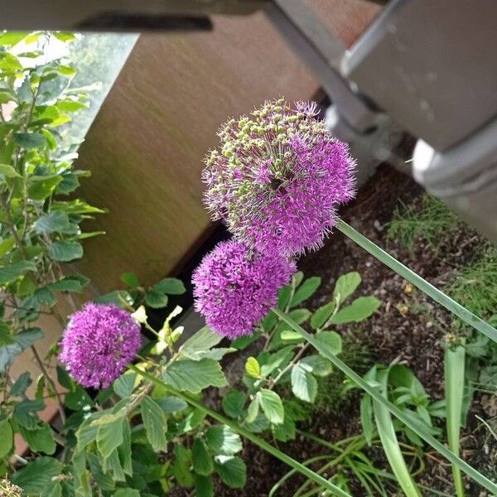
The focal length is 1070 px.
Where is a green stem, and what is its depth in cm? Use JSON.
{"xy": [243, 434], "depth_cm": 95.9}
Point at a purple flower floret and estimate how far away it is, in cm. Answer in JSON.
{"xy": [279, 178], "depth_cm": 80.5}
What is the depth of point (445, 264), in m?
1.289
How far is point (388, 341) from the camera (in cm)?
134.8
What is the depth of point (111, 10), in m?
0.592
